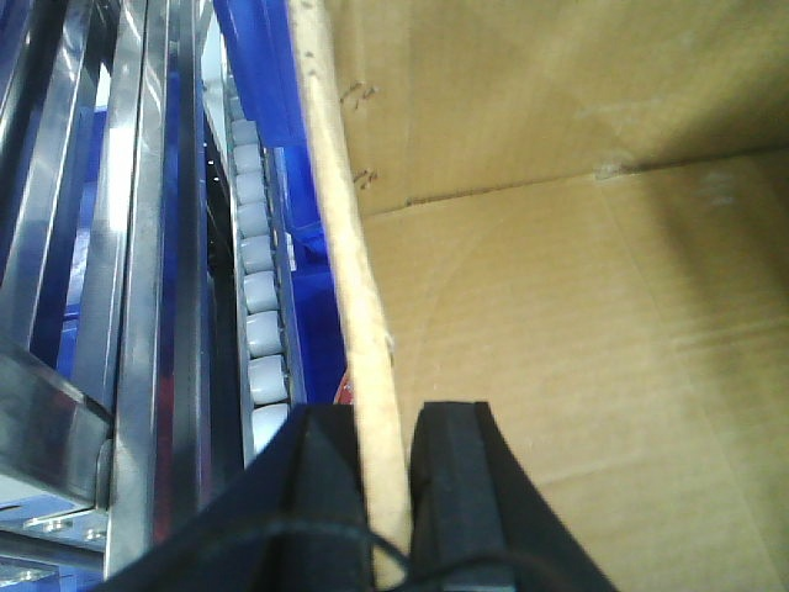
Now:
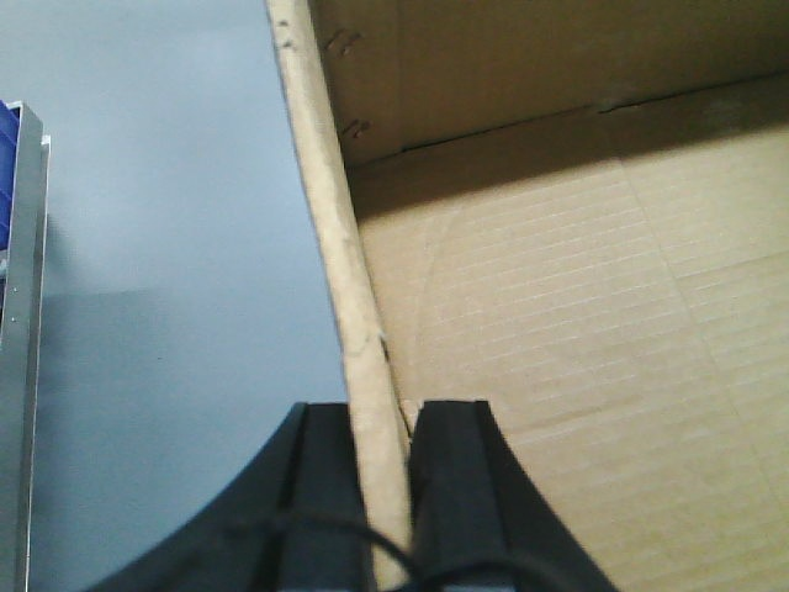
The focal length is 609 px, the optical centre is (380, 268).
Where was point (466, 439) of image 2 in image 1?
on the gripper
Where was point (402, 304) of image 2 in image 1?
[400, 324]
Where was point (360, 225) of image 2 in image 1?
hidden
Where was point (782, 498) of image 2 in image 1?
[736, 501]
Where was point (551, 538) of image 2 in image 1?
on the gripper
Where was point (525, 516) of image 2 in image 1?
on the gripper
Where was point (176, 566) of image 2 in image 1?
on the gripper
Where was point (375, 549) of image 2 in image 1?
on the gripper
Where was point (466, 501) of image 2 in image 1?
on the gripper
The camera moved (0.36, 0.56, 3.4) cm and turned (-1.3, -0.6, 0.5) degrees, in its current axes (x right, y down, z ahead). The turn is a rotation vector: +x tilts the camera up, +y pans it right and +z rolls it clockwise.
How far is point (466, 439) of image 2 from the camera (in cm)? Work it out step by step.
In image 1: it moves with the camera, so can't triangulate
Depth ≈ 9.2 cm
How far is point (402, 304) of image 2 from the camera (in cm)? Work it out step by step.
In image 1: (400, 324)
Lens distortion: small
With the camera's turn undone = (400, 324) rotated by (1.3, 0.6, -0.5) degrees = (407, 310)
Shift in y = 310 - 304 = 6 px, too small to triangulate
Depth ≈ 29.6 cm
